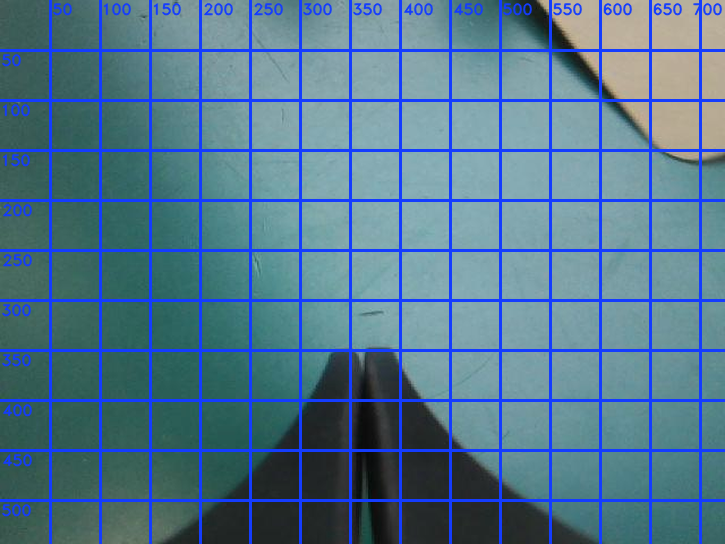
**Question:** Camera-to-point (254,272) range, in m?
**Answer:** 0.228 metres

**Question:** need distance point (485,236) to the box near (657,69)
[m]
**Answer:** 0.109 metres

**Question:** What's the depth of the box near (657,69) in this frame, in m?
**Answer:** 0.248 metres

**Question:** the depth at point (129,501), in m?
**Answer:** 0.202 metres

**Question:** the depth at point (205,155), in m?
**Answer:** 0.246 metres

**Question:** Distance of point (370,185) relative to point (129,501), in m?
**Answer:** 0.150 metres

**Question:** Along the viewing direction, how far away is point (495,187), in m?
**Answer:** 0.235 metres

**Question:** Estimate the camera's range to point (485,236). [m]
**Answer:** 0.229 metres

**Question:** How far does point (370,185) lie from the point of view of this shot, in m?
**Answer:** 0.238 metres

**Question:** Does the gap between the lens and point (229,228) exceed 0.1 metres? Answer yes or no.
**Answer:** Yes

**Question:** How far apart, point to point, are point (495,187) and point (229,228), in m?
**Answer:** 0.113 metres

